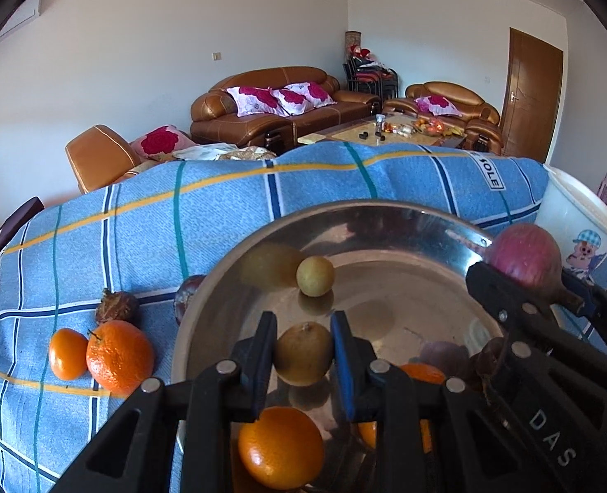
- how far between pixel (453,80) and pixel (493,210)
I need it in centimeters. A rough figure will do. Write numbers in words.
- Three hundred eighty-nine centimetres
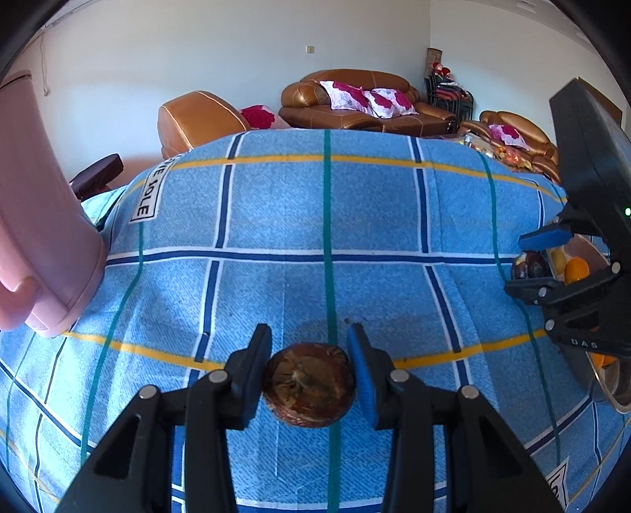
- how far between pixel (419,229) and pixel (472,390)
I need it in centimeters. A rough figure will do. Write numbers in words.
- Fourteen centimetres
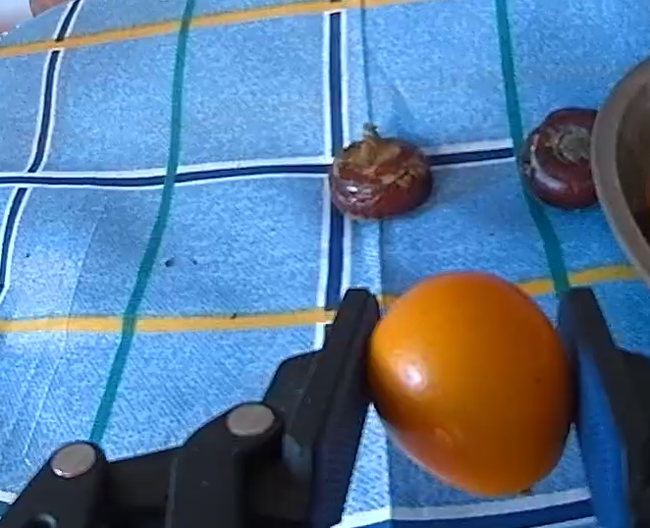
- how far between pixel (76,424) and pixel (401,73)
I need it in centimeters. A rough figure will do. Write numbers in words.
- Twenty centimetres
